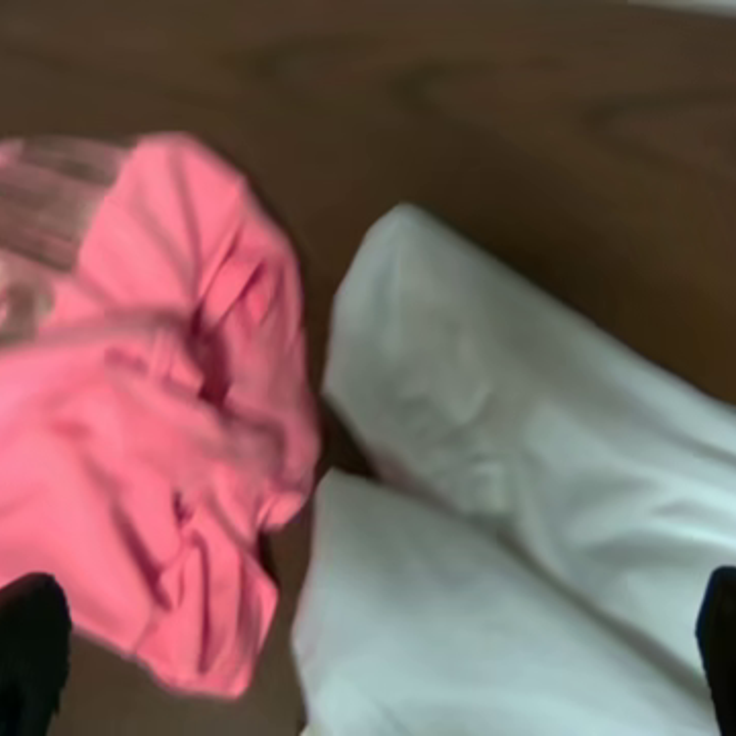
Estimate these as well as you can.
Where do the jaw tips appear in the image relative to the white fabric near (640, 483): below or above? below
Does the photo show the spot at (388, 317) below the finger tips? no
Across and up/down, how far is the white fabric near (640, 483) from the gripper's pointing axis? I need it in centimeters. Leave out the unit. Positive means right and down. (+12.0, +10.2)
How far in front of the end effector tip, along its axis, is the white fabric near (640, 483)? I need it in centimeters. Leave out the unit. 17.1
